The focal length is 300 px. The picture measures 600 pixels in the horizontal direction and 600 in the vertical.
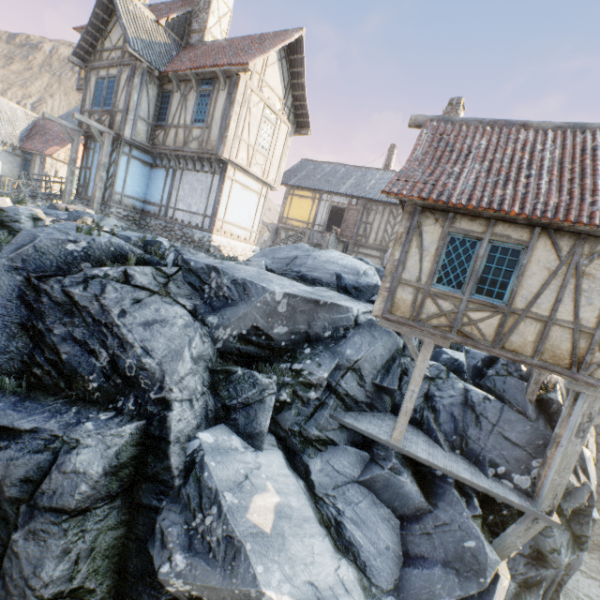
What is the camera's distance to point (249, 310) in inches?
300

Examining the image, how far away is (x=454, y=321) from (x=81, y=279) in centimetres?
859

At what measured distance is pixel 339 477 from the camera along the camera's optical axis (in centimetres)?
813

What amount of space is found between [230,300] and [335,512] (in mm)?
5940

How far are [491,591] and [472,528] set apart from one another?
127 centimetres

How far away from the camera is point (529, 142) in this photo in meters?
7.68

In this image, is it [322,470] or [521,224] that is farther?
[322,470]

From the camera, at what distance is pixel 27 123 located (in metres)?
23.0

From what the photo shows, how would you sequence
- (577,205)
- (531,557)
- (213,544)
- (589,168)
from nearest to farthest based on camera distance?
(213,544) → (577,205) → (589,168) → (531,557)

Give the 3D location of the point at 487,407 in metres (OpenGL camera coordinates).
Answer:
(5.26, -3.02, -8.43)

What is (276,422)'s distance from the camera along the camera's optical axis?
820cm

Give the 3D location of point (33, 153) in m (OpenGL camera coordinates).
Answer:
(-19.28, 10.61, -21.69)

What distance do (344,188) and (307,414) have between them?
1621cm

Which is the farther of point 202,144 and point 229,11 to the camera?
point 229,11

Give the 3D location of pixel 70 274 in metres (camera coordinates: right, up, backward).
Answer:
(-5.29, 0.60, -6.93)

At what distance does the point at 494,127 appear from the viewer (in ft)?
27.3

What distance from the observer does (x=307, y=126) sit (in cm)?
1475

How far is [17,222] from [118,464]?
263 inches

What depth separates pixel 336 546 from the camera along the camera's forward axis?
7.10m

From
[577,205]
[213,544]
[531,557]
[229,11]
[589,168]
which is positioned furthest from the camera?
[229,11]

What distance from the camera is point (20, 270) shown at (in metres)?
6.57

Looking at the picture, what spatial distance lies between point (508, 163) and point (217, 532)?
10.3 metres

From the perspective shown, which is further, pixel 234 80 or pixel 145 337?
pixel 234 80
